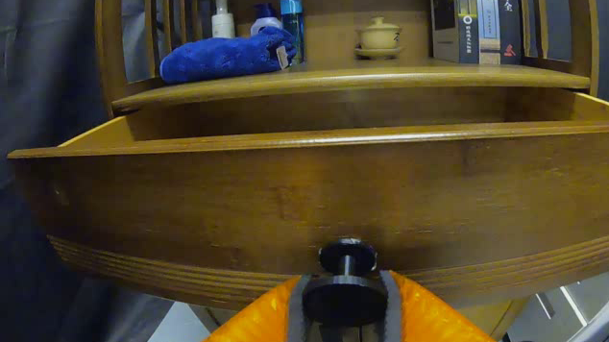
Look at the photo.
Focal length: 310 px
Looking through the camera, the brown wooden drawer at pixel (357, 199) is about 14.2 centimetres away.
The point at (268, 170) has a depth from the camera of 14.3 centimetres.
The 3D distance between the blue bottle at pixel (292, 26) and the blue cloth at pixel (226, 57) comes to 21.2 centimetres.
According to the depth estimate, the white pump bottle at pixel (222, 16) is 54.2 centimetres from the camera.
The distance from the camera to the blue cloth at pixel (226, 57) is 38.6 centimetres.
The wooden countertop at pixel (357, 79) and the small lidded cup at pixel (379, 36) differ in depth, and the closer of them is the wooden countertop.
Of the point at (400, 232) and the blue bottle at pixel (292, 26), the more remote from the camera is the blue bottle at pixel (292, 26).
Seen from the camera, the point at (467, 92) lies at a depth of 38.6 centimetres.
